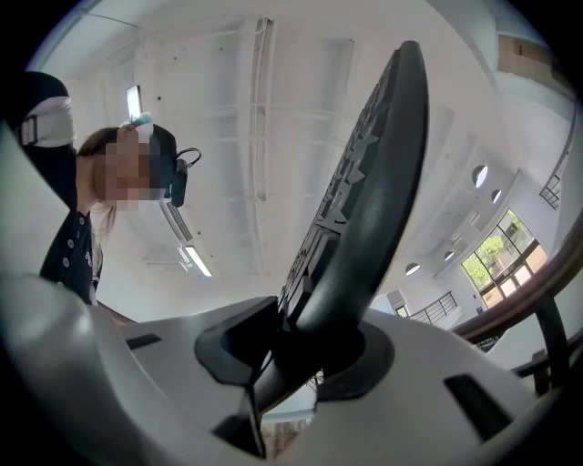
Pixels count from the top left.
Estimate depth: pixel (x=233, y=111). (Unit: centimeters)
About 144.6 cm
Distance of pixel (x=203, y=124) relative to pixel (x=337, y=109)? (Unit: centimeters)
About 195.5 cm
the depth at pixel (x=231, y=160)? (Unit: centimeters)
About 194.9 cm
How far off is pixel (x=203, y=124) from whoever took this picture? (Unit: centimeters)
About 145.9 cm
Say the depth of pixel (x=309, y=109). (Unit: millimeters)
About 1597 mm
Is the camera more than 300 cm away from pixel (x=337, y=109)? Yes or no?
No
